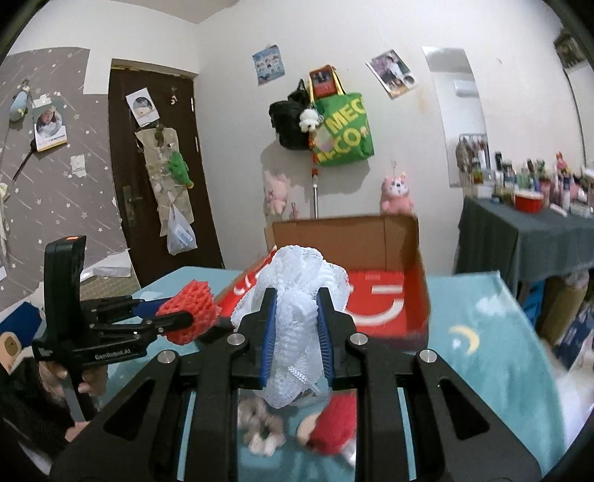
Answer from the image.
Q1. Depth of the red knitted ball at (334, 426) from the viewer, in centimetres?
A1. Approx. 15.0 cm

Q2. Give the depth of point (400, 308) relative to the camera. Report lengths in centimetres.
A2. Approx. 36.3 cm

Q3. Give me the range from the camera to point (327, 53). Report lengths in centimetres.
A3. Approx. 107.2 cm

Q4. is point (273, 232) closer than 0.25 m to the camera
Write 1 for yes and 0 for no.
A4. 0

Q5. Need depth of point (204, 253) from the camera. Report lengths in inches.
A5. Approx. 67.5 in

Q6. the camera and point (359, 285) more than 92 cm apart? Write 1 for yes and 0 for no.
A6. 0

